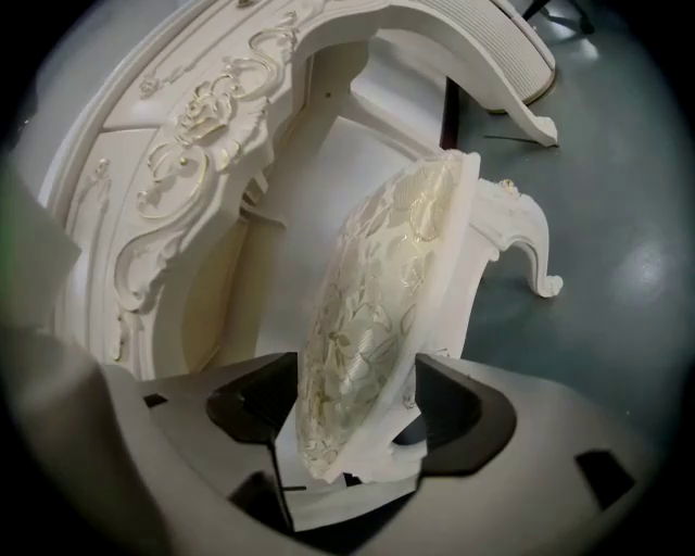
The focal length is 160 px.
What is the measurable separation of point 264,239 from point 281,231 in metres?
0.044

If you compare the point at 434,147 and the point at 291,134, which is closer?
the point at 291,134

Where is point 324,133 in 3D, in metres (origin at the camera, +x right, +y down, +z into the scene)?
(-0.079, -0.433, 0.390)

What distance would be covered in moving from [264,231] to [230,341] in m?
0.276

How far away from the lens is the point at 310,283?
1.300 feet

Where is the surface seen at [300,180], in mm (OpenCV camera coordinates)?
(-131, -254, 379)

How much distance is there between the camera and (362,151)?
45.8cm

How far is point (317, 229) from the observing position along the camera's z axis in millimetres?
405

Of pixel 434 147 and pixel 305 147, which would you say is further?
pixel 434 147

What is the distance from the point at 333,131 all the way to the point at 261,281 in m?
0.489

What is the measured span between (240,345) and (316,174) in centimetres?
48.2

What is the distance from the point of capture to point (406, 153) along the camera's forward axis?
1.726ft

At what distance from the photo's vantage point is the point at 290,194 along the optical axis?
0.371m

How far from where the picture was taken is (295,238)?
384 mm

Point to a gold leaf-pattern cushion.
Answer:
(381,293)

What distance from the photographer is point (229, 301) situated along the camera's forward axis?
0.333 m

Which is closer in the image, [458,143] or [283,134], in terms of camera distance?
[283,134]

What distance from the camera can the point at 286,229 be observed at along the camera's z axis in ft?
1.220
